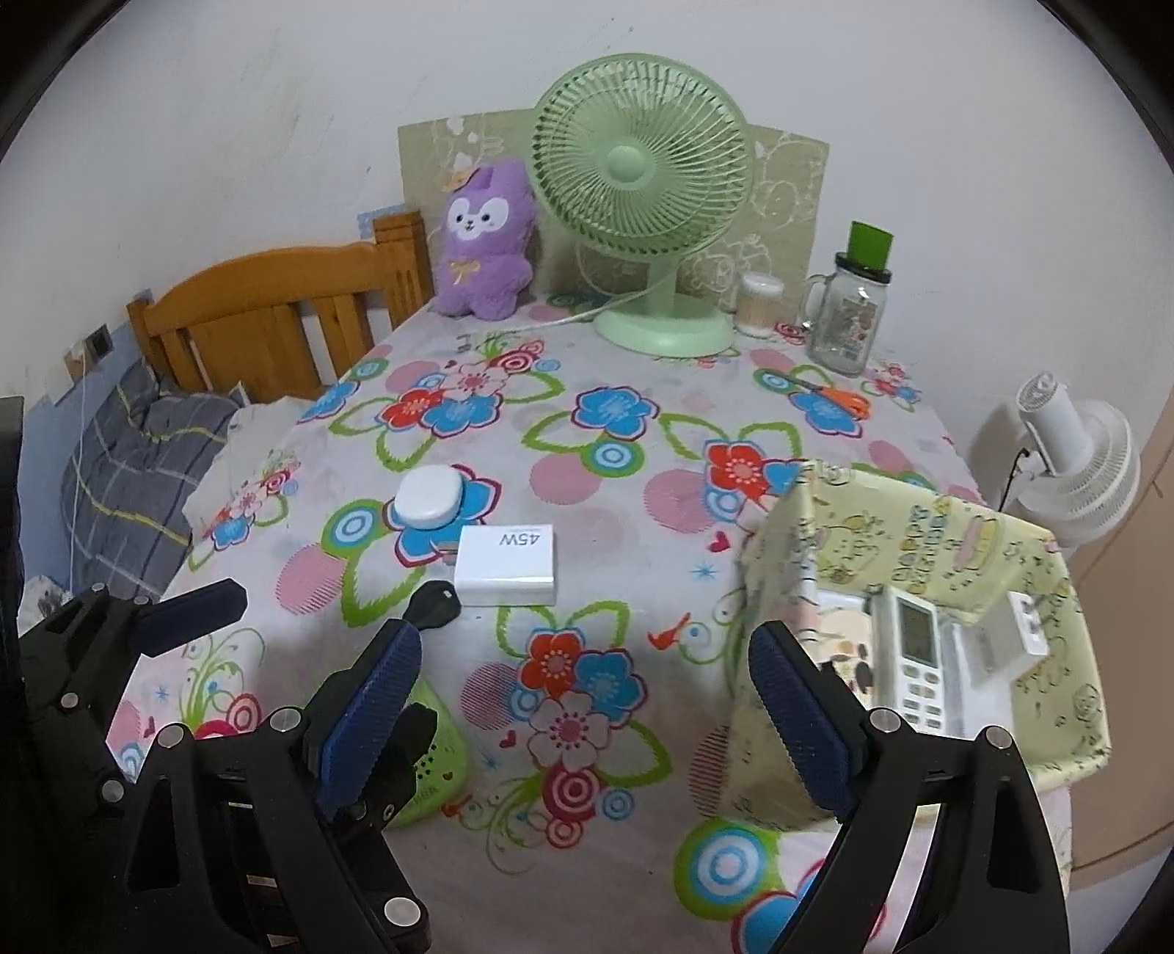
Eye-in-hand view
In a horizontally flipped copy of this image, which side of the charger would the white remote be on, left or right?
left
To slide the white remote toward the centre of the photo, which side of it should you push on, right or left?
right
